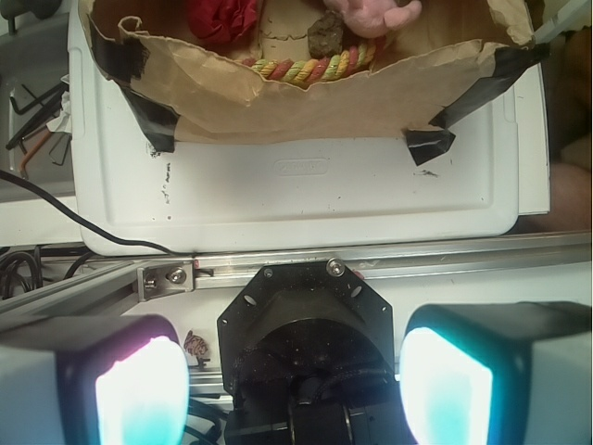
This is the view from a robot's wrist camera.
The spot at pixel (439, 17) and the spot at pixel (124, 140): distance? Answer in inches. around 12.5 in
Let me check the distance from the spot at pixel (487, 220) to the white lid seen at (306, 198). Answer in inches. around 7.0 in
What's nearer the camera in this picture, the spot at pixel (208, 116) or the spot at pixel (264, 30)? the spot at pixel (208, 116)
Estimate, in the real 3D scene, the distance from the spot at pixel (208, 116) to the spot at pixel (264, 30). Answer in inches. around 6.2 in
